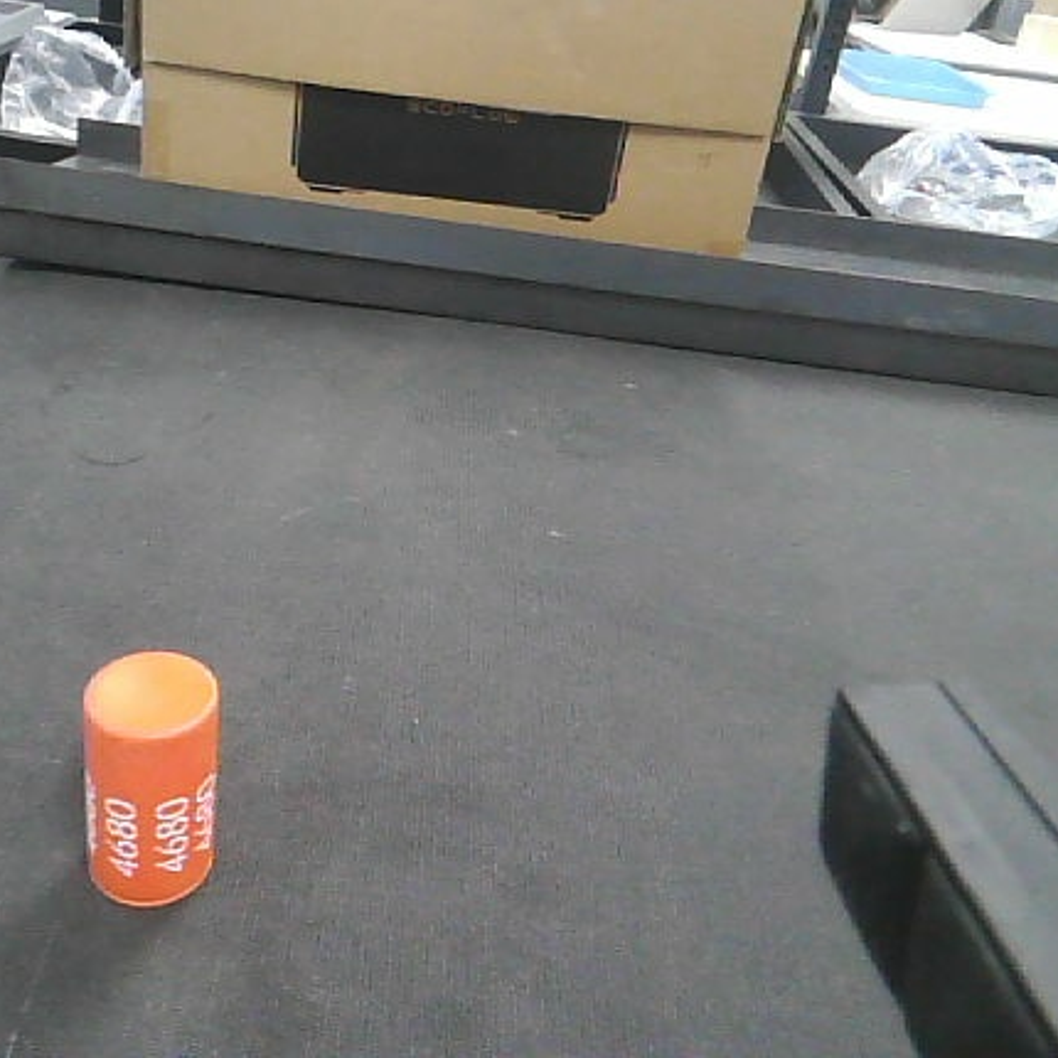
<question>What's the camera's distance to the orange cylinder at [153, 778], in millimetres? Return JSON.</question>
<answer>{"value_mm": 400}</answer>
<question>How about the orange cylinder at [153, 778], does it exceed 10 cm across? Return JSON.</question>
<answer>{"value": false}</answer>
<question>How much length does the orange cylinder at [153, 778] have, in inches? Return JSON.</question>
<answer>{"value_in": 3.5}</answer>
